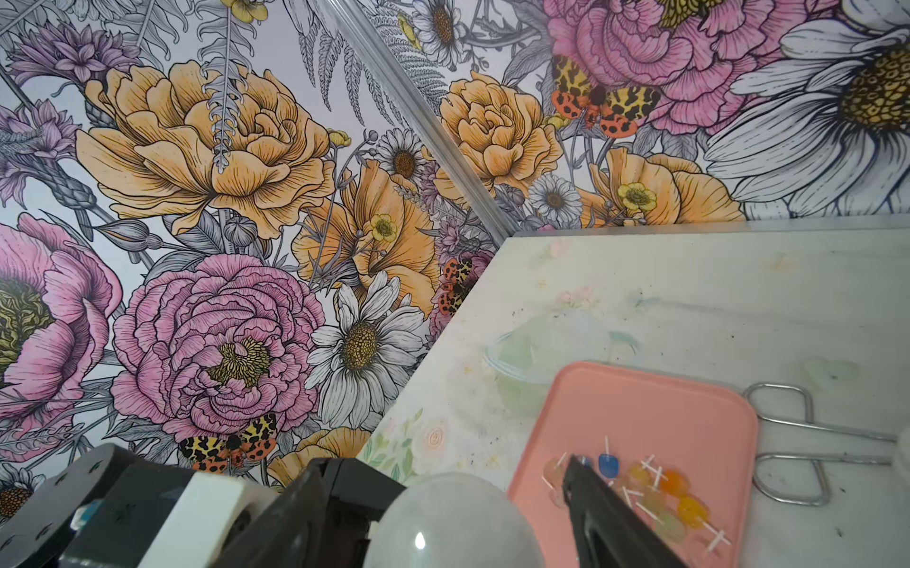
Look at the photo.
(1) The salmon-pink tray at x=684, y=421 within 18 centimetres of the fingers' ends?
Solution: No
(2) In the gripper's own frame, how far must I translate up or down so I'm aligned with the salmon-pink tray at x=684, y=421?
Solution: 18.1 centimetres down
